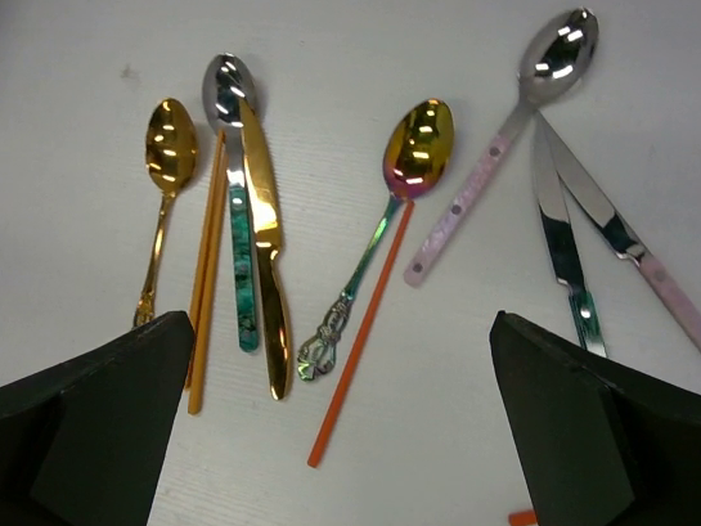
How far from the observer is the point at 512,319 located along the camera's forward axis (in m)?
0.134

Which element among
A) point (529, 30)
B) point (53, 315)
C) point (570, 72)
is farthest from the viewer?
point (53, 315)

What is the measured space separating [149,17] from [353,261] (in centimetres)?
26.1

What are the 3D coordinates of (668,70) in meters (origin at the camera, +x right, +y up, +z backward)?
(0.210, 0.128, -0.334)

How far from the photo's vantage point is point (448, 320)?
0.334m

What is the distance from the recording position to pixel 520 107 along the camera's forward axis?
1.123ft

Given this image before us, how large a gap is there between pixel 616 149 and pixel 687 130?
4.5 cm

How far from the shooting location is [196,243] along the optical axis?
366mm

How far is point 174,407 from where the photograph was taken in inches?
5.33

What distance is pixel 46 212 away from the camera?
38.7 centimetres

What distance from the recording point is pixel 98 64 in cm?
39.8

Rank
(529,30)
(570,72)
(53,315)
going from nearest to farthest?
(570,72), (529,30), (53,315)

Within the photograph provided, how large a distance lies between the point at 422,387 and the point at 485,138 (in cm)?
17.3

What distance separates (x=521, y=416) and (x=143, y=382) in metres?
0.090

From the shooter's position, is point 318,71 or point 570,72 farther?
point 318,71

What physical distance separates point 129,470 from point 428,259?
0.832 feet

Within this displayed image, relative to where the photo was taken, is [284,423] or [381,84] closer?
[284,423]

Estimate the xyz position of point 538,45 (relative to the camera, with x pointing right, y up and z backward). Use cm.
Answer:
(12.3, 14.2, -33.0)

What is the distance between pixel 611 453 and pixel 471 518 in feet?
0.879

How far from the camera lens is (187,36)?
390 mm

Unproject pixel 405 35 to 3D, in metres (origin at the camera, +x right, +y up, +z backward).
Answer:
(0.040, 0.165, -0.364)

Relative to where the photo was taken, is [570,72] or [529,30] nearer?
[570,72]

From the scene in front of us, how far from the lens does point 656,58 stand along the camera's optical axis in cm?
33.6
